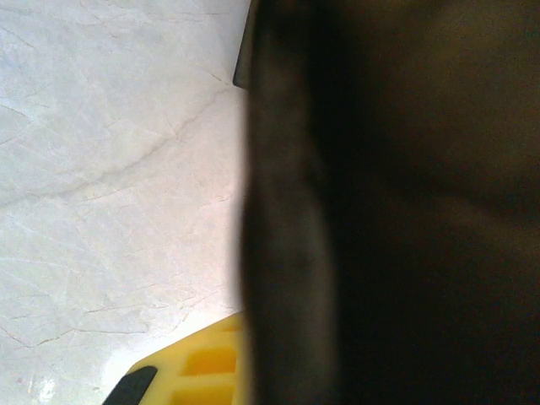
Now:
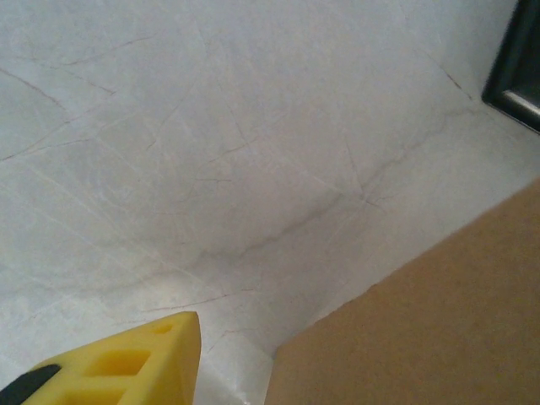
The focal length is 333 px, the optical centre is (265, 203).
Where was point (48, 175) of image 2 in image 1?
[27, 146]
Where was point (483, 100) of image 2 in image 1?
[233, 84]
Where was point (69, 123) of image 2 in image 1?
[31, 122]
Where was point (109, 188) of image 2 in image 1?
[55, 148]
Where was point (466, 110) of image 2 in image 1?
[225, 90]
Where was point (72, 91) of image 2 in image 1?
[30, 108]
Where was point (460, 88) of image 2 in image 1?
[220, 80]
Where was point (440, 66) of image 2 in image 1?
[208, 71]
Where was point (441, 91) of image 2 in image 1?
[210, 83]
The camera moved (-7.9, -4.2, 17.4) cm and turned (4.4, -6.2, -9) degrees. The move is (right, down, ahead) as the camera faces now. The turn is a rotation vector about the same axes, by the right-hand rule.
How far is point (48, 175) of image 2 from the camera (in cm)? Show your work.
In image 1: (27, 146)
Lens distortion: small
Corrected for the turn = (27, 146) rotated by (-4.4, 6.2, 9) degrees = (89, 144)
Parallax in x = 89 - 48 = 41 px
Pixels from centre = 89 - 265 = -176 px
Depth = (focal length * move right - pixels from centre * move ahead) / parallax = (333 * (-7.9) - (-176) * 17.4) / 41 = (-2630.7 - (-3062.4)) / 41 = 431.7 / 41 = 10.5 cm
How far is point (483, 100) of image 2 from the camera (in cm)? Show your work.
In image 1: (233, 84)
Lens distortion: small
Corrected for the turn = (233, 84) rotated by (-4.4, 6.2, 9) degrees = (286, 112)
Parallax in x = 286 - 483 = -197 px
Pixels from centre = 286 - 265 = 21 px
Depth = (focal length * move right - pixels from centre * move ahead) / parallax = (333 * (-7.9) - 21 * 17.4) / (-197) = (-2630.7 - 365.4) / (-197) = -2996.1 / (-197) = 15.2 cm
